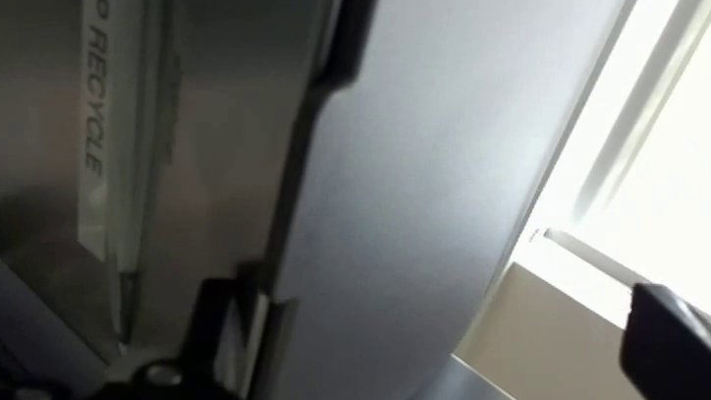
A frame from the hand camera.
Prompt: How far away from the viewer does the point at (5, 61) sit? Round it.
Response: 7 inches.

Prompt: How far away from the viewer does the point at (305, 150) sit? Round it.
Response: 5 inches.

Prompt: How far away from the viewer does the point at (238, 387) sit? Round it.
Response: 6 inches.

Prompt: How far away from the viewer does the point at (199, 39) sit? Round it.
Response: 5 inches.

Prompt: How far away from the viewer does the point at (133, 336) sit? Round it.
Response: 7 inches.

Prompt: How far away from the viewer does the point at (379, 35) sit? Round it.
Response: 5 inches.

